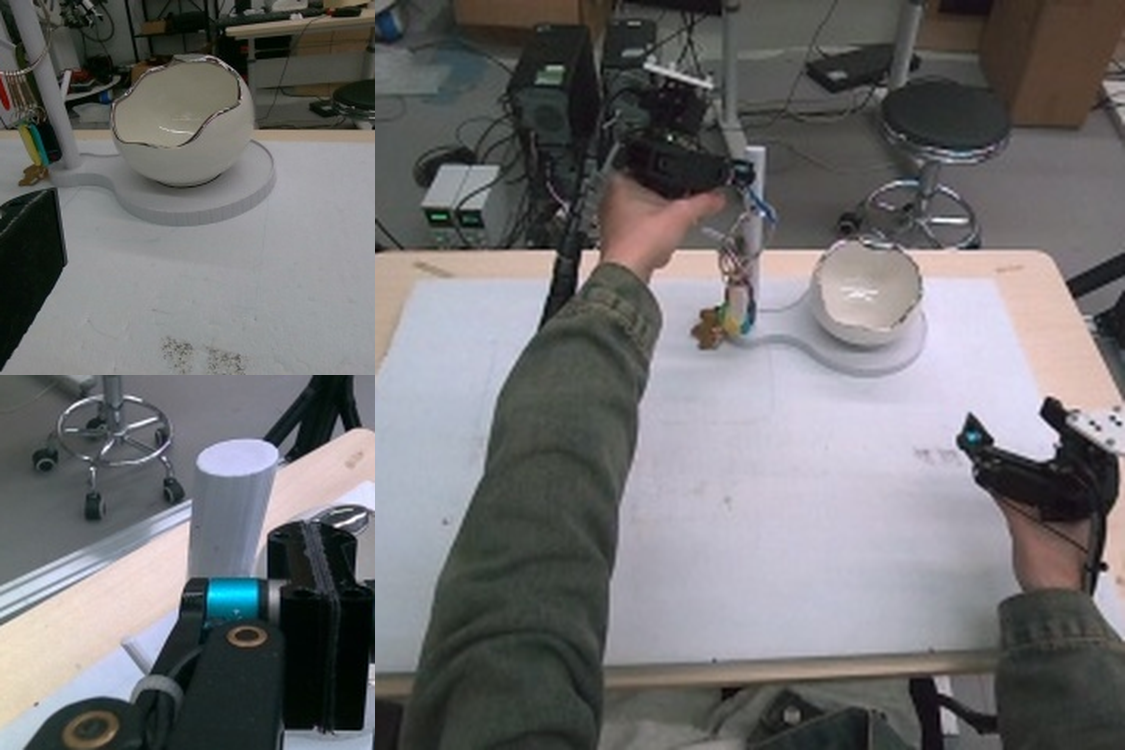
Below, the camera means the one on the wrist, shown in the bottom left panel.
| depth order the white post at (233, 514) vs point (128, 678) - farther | point (128, 678) |
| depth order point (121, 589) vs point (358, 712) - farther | point (121, 589) |
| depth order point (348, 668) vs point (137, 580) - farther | point (137, 580) |
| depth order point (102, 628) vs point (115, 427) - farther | point (115, 427) |
